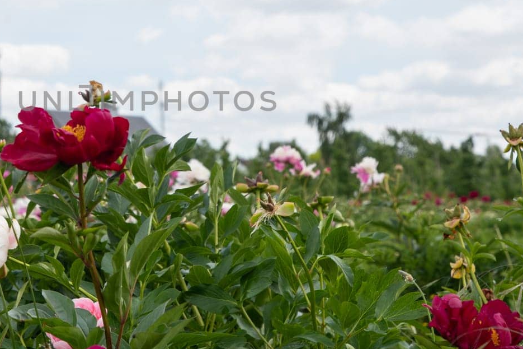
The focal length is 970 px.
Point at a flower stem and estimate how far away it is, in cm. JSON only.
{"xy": [90, 258], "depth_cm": 104.5}
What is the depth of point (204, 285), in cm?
114.2
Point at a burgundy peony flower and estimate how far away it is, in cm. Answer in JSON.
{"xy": [67, 140], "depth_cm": 103.9}
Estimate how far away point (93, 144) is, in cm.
104.2
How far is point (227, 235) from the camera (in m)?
1.211
